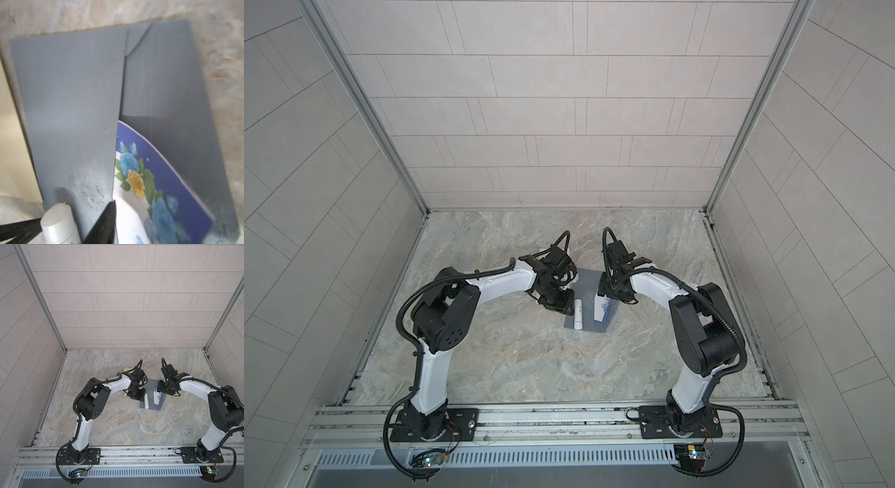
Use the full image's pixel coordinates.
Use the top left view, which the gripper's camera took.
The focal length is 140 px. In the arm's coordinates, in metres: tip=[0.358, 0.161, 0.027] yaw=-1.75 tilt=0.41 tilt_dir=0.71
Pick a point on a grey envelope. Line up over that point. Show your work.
Grey envelope: pixel (68, 106)
Going straight down, the gripper lands at: (141, 199)
Error right in the image: about -0.056 m
Error up in the image: about 0.065 m
Image right, in the arm's axes = (cos(yaw), sin(yaw)) = (cos(-1.75), sin(-1.75)) = (-0.178, -0.984)
Image up, in the arm's axes = (-sin(yaw), cos(yaw)) = (0.984, -0.178)
Move = error right * image right + error up * image up = -0.056 * (-0.178, -0.984) + 0.065 * (0.984, -0.178) = (0.074, 0.044) m
Goal = tip + move = (0.358, 0.161) + (0.074, 0.044) = (0.432, 0.205) m
Length of the move = sqrt(0.074^2 + 0.044^2) = 0.086 m
Lined up to begin with (within 0.02 m)? 0.086 >= 0.02, so no
